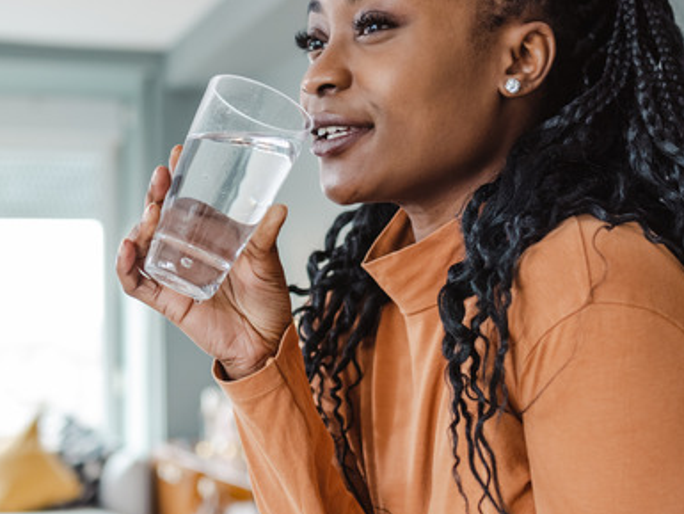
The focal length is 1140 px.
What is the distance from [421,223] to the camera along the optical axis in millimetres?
1082

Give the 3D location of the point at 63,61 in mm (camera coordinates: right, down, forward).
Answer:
(-1274, -894, 5107)

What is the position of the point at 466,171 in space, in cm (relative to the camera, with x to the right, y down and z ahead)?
(11, -8, 103)

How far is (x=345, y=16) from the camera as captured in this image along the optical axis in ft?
3.32

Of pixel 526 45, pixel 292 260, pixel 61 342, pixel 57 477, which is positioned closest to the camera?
pixel 526 45

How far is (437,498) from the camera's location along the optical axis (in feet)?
3.16

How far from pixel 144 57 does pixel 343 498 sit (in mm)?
4475

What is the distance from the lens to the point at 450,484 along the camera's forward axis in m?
0.94

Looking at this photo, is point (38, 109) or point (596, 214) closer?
point (596, 214)

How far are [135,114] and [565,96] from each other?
5.02 m

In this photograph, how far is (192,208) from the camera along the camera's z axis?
103 centimetres

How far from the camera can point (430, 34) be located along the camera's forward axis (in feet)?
3.24

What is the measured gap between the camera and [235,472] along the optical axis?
3.90m

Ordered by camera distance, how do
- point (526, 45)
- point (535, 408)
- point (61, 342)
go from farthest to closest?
1. point (61, 342)
2. point (526, 45)
3. point (535, 408)

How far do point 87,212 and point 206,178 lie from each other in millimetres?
5101

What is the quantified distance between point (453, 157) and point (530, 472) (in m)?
0.28

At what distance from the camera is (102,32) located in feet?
16.3

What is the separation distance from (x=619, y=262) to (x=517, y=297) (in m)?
0.08

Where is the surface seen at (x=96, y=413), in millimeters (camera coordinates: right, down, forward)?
(-1300, 831, 5994)

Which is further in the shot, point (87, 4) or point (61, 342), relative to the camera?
point (61, 342)

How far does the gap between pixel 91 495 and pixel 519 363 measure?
4.46 m

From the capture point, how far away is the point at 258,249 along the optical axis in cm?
109

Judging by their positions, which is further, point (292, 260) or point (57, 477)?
point (57, 477)
